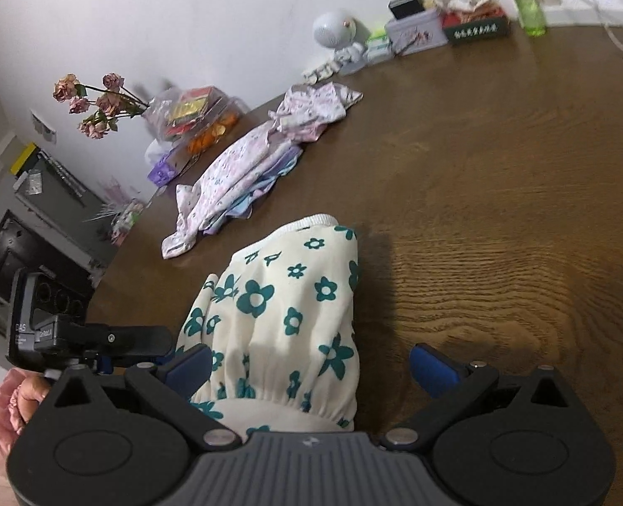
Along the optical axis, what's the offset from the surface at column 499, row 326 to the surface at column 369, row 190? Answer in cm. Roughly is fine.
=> 14 cm
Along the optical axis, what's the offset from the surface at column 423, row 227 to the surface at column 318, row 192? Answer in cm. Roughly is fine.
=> 11 cm
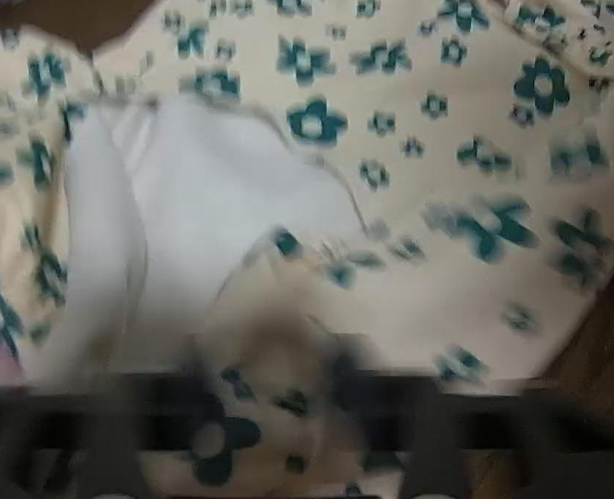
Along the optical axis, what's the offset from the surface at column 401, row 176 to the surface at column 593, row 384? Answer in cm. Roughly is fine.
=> -6 cm
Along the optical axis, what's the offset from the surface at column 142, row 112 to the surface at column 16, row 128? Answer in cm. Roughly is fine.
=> -4 cm
